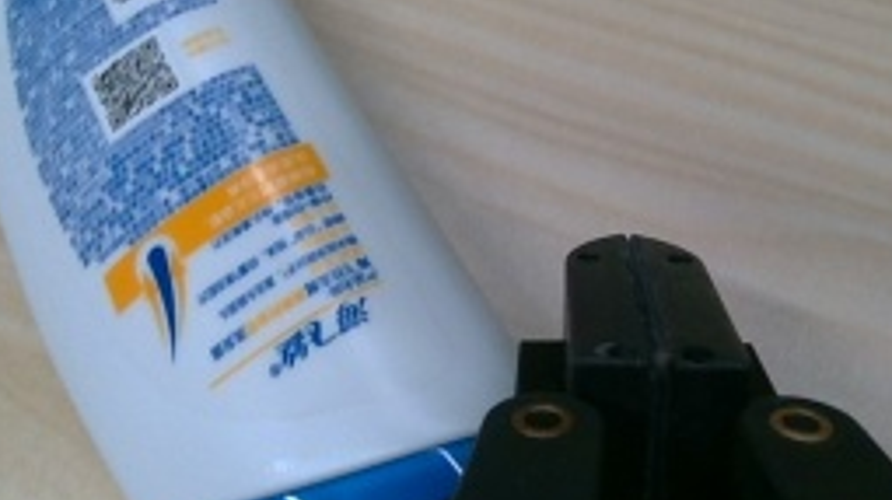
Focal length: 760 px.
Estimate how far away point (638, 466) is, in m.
0.078
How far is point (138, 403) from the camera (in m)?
0.104
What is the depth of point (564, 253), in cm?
13.8
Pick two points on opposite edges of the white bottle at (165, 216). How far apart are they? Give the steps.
Physical size ~ 5.6 cm
Opposite edges: (32, 303), (343, 102)
Apparent size = sqrt((343 - 32)**2 + (303 - 102)**2) = 370 px
